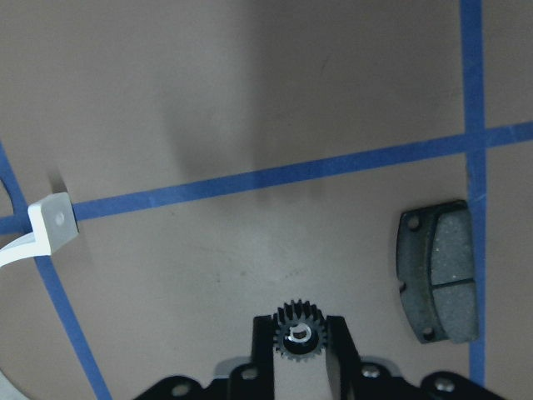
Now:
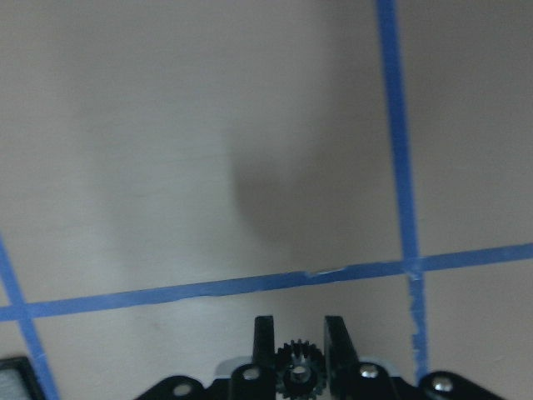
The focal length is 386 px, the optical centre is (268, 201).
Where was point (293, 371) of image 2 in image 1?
moved
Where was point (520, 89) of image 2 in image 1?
out of view
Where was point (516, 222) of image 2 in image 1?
out of view
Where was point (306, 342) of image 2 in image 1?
moved
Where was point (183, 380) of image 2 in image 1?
on the gripper
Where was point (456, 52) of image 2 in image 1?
out of view
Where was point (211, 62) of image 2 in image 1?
out of view
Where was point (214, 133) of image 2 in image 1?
out of view
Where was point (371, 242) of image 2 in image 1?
out of view
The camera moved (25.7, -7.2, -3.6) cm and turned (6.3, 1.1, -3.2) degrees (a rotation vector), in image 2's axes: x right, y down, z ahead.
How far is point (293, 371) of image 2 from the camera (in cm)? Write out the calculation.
Same point in image 1: it moved, so can't triangulate
Estimated depth ≈ 15.0 cm
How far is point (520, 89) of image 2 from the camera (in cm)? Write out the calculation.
Same point in image 1: out of view, so can't triangulate
Estimated depth ≈ 20.6 cm
